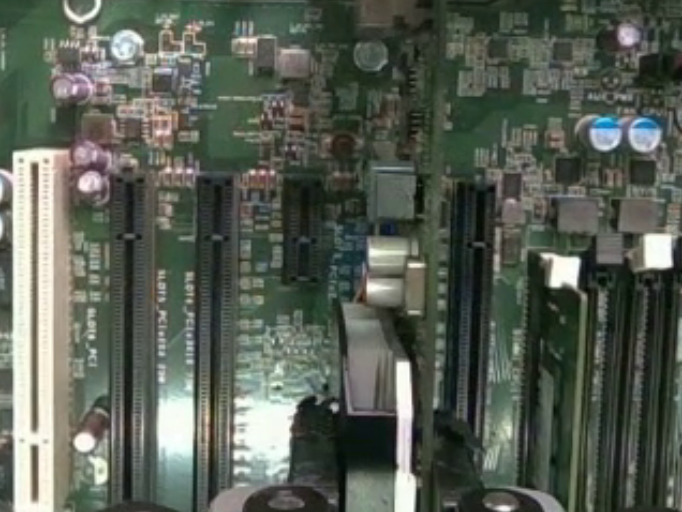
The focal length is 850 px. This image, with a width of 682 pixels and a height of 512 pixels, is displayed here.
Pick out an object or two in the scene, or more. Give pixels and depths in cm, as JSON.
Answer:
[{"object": "gpu", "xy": [376, 455], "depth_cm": 13.6}, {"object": "motherboard", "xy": [554, 185], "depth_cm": 20.7}]

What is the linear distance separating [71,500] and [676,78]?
0.18 meters

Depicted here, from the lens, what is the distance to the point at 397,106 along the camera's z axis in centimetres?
20.3

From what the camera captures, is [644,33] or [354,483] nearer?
[354,483]

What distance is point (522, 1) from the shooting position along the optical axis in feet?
0.65

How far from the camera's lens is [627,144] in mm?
200

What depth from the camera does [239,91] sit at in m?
0.20

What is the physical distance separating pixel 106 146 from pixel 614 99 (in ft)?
0.41

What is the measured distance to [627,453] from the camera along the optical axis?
217 mm

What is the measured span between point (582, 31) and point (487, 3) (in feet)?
0.08

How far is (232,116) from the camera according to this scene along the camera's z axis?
0.20 metres

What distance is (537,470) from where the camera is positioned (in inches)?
8.55

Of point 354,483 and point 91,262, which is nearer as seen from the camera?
point 354,483

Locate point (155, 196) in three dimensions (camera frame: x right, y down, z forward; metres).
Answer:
(-0.045, -0.015, 0.203)

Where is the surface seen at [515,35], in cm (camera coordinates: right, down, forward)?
(4.2, -5.4, 20.1)

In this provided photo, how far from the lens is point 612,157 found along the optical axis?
8.12 inches

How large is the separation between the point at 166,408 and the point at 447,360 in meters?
0.07

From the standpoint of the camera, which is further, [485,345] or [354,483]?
[485,345]
